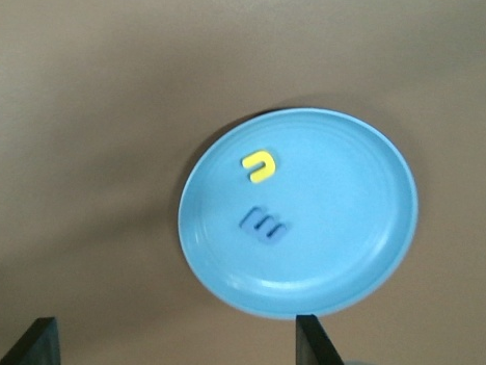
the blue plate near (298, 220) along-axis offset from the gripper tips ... 193 millimetres.
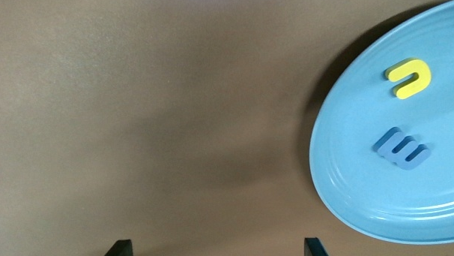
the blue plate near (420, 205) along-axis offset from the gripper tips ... 85 millimetres.
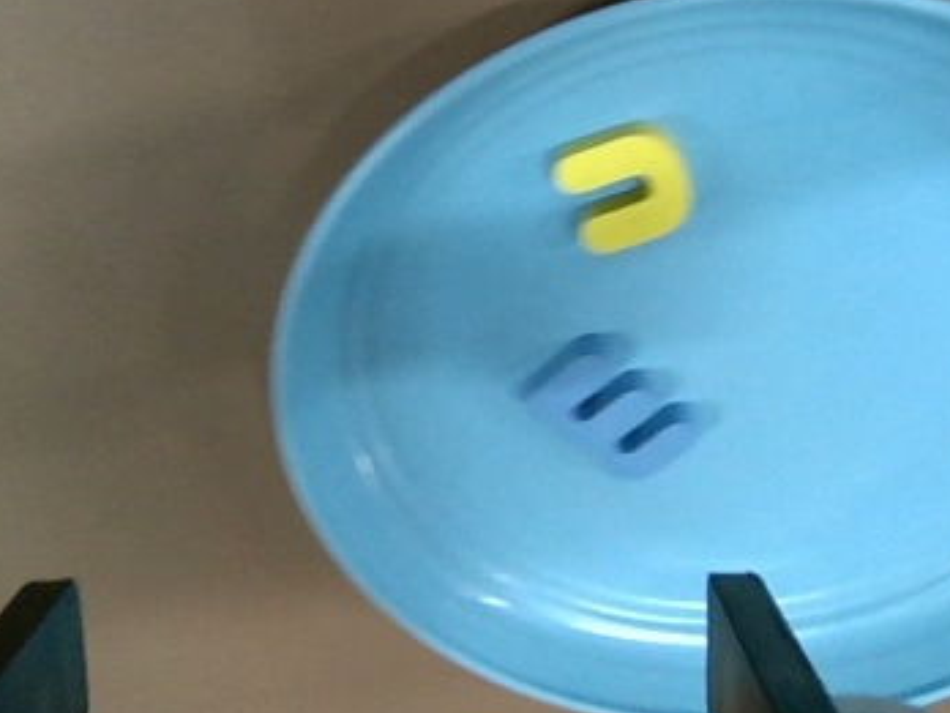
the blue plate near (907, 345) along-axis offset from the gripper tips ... 68 millimetres.
